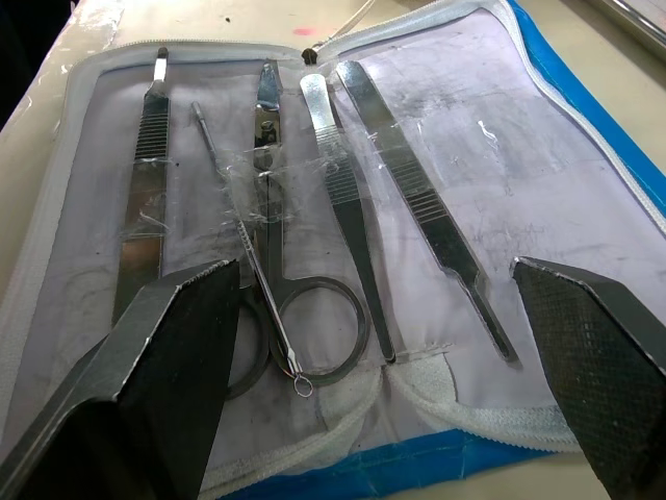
Q1. How much distance separates the camera from the spot at pixel (429, 400) (millimeters)?
A1. 83

Q2. How much distance separates the camera from the spot at pixel (533, 204) (millimeters)?
A2. 110

Q3. How much distance separates the camera from the spot at pixel (395, 384) (millimeters)?
A3. 85

Q4. How much distance separates the camera from the spot at pixel (283, 360) (millimeters)?
A4. 89

Q5. How much distance separates the camera from the spot at pixel (287, 159) (millimeters)?
A5. 123

Q6. How much distance separates the camera from the spot at pixel (35, 342) (millimeters)?
A6. 91

